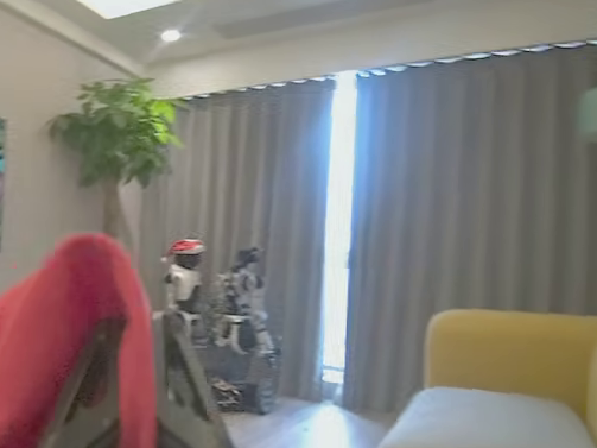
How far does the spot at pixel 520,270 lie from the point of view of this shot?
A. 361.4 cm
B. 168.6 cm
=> A
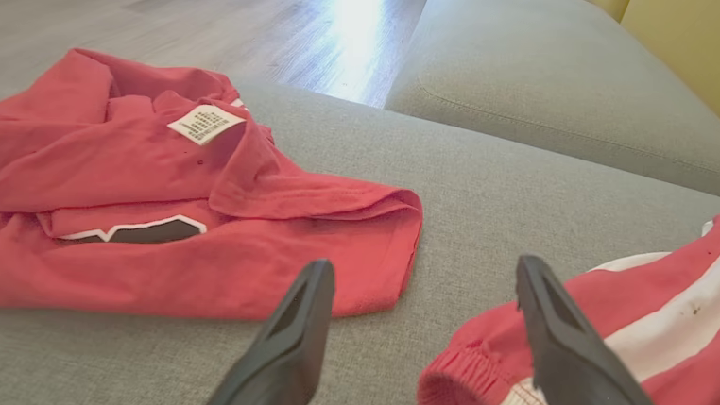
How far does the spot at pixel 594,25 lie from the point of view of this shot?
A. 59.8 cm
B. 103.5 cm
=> B
